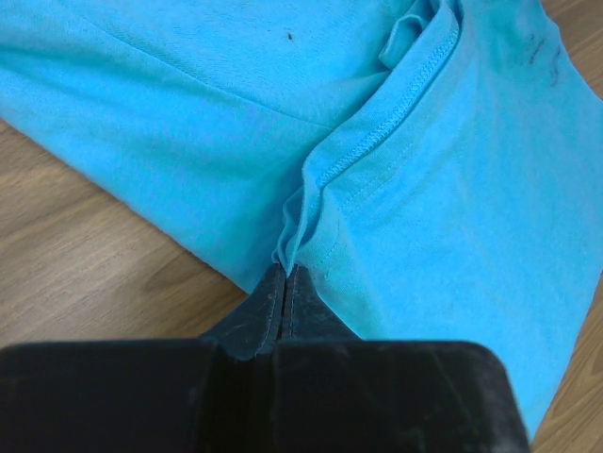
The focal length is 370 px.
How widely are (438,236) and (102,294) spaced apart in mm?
157

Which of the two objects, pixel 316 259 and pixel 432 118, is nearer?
pixel 316 259

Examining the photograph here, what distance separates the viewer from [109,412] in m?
0.030

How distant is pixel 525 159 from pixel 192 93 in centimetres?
18.6

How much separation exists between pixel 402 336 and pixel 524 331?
87 millimetres

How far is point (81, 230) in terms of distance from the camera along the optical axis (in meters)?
0.146

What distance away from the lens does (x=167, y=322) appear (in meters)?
0.157

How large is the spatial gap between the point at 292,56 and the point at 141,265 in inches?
4.42

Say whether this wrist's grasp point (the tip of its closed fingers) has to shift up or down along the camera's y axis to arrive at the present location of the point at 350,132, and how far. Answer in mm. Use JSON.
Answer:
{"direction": "up", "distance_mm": 60}

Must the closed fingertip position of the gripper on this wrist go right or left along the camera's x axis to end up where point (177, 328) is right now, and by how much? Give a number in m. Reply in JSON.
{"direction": "left", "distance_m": 0.049}

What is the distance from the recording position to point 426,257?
0.185 meters

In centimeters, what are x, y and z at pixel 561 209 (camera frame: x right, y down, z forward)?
(15.8, -1.3, 22.4)

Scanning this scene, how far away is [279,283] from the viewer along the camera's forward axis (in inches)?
4.64

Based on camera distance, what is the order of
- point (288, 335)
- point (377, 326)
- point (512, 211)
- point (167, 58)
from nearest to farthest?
1. point (288, 335)
2. point (167, 58)
3. point (377, 326)
4. point (512, 211)

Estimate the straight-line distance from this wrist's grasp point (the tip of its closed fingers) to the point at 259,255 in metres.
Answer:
0.018

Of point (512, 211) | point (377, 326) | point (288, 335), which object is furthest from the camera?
point (512, 211)

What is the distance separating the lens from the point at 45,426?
0.030m

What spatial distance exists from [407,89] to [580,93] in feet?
0.476

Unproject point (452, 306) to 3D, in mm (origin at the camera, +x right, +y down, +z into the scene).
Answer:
(77, 39, 191)

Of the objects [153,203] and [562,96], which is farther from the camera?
[562,96]

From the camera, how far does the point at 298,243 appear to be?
0.148 metres

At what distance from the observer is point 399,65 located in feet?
0.551

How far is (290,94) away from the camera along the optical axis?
0.161m

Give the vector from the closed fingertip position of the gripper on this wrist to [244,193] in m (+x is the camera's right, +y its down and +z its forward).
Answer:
(-0.020, -0.033, 0.010)

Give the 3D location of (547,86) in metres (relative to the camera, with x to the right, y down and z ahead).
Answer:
(0.148, -0.088, 0.221)

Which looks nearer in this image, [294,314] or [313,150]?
[294,314]
